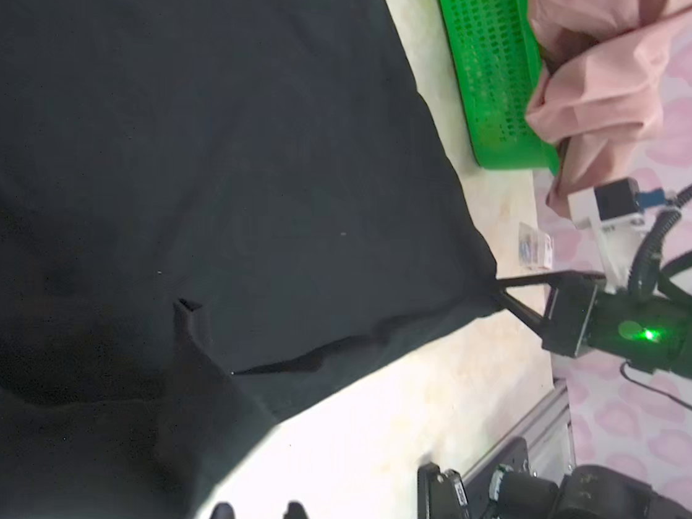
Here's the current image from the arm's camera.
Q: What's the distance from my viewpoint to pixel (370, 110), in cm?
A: 43.1
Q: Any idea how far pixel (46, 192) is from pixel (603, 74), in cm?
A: 45.3
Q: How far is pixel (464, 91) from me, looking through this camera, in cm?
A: 56.9
